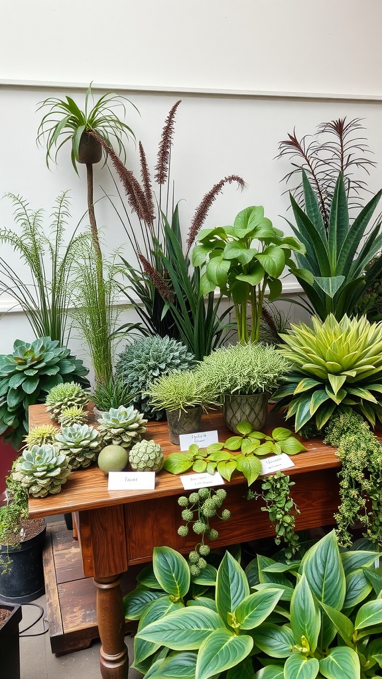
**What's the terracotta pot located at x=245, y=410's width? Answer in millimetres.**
Best guess: 144 mm.

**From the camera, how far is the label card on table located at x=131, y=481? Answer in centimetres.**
About 163.3 cm from the camera.

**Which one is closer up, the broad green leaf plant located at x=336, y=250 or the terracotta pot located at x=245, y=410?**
The terracotta pot, by the look of it.

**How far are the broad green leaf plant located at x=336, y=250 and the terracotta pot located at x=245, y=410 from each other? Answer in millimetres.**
About 819 mm apart.

